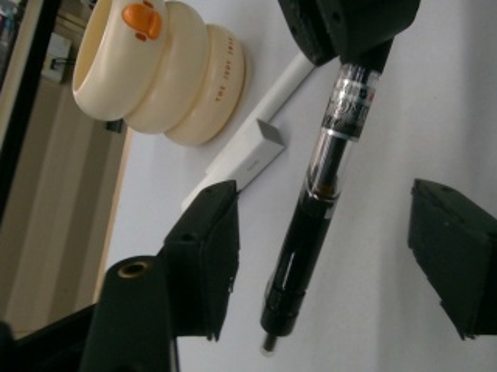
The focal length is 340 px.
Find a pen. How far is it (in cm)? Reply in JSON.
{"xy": [353, 90], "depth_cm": 9.2}
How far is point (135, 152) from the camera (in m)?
0.42
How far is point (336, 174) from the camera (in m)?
0.10
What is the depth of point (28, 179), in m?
1.25
